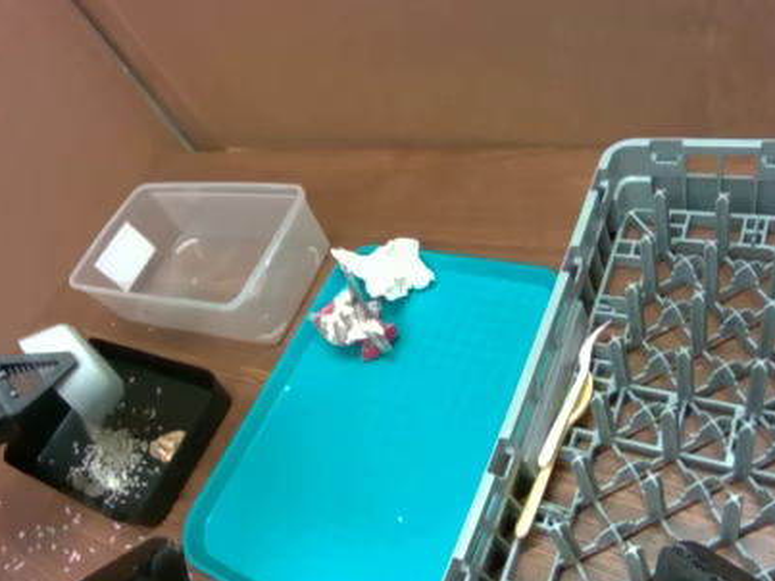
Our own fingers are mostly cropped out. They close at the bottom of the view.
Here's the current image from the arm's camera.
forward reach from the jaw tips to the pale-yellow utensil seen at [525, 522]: 32.4 cm
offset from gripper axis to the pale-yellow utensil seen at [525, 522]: Right: 8.3 cm; down: 26.6 cm
